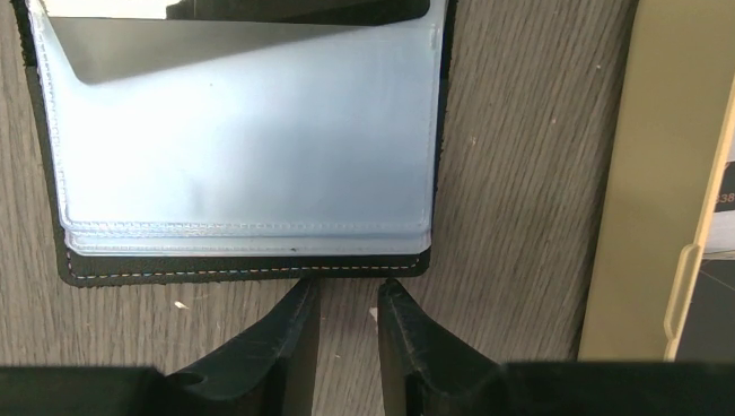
1. Estimate depth: the surface at (710, 328).
Roughly 15.8 centimeters from the viewpoint.
2. Estimate depth: the surface at (732, 245).
Roughly 14.8 centimeters from the viewpoint.
3. Estimate depth: the surface at (402, 328).
Roughly 9.9 centimeters from the viewpoint.
4. Estimate depth: the surface at (367, 408).
Roughly 17.0 centimeters from the viewpoint.
5. Estimate depth: the surface at (484, 139).
Roughly 13.9 centimeters from the viewpoint.
